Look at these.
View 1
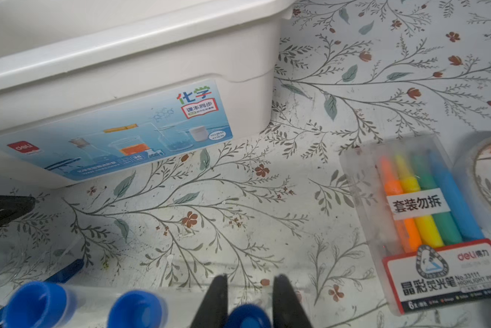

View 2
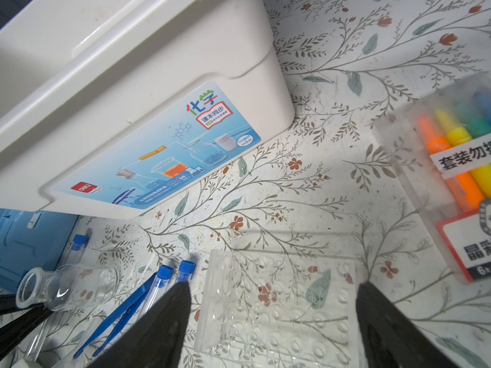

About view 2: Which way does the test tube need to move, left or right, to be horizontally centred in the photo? right
